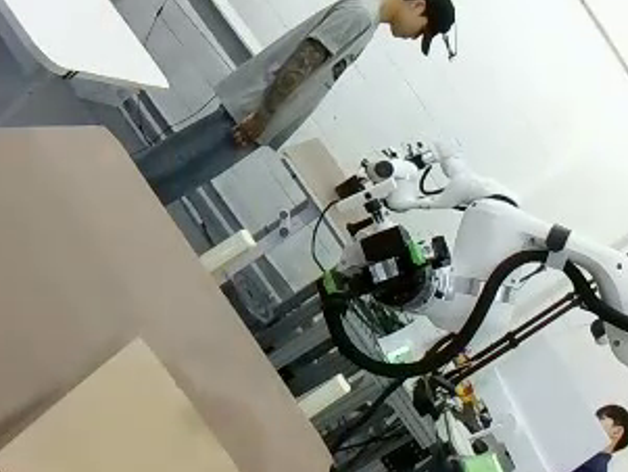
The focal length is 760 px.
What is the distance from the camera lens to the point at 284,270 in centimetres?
396.1

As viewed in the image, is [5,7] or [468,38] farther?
[468,38]

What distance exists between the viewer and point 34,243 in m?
0.685

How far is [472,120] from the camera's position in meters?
4.123

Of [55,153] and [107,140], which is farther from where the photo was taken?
[107,140]

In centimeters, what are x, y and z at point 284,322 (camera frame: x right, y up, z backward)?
(-11.0, -33.2, -289.2)

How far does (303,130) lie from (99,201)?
3417mm

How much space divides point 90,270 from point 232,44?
2806 mm

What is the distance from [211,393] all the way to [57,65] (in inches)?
20.36

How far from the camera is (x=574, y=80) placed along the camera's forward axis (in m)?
3.986

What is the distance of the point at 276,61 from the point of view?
2542 millimetres

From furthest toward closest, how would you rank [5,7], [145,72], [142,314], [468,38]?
[468,38] > [145,72] > [5,7] > [142,314]

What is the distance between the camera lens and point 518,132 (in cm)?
409.6

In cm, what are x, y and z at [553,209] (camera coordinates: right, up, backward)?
(135.7, 15.5, -412.9)

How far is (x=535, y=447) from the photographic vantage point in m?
2.548

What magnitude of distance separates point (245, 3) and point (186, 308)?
3504 millimetres

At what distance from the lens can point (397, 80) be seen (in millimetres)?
4144

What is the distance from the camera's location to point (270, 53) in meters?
2.564

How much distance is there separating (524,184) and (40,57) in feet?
11.510

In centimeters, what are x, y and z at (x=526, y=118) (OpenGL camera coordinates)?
(119.1, 65.8, -407.7)

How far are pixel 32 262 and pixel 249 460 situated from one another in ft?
1.136

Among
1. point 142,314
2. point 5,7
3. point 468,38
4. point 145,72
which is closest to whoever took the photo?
point 142,314
